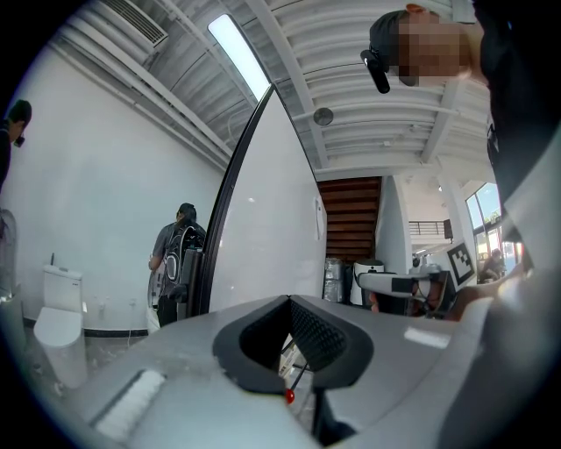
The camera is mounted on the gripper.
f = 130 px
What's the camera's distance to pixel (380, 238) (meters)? 2.445 m
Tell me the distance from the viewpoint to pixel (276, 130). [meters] 0.361 m
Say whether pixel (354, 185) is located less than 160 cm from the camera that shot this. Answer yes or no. No
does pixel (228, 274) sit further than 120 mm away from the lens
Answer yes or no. Yes
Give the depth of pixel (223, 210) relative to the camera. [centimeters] 20.2 cm
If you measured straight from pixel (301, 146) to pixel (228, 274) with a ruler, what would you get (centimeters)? 65.6 cm
